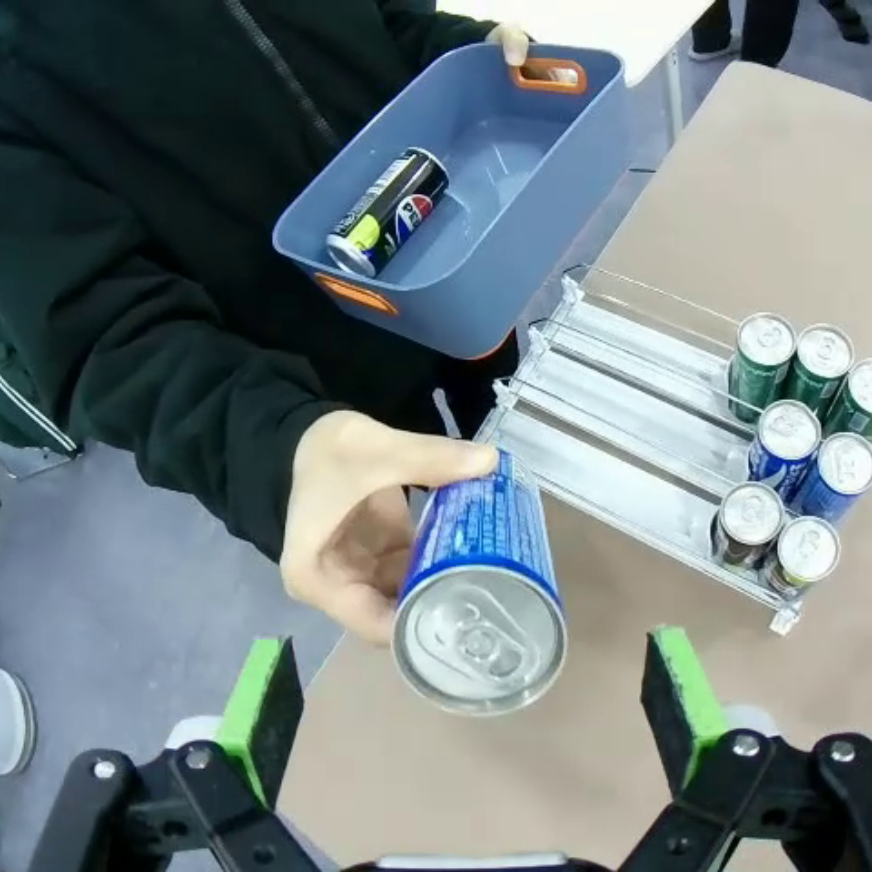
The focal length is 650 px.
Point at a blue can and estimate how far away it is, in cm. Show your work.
Pixel: (480, 627)
Opposite edges: (400, 603), (553, 571)
Size in the image = √((553 − 400)² + (603 − 571)²) = 156 px
True size ≈ 4.6 cm
Depth = focal length × true size ÷ size in the image = 650 × 4.6 ÷ 156 = 19.2 cm
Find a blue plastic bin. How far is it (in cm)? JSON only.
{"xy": [573, 149], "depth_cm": 45.0}
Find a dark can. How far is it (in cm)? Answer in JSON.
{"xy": [384, 218], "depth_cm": 51.0}
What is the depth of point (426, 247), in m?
0.549
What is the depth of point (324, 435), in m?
0.289
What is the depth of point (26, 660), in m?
1.840
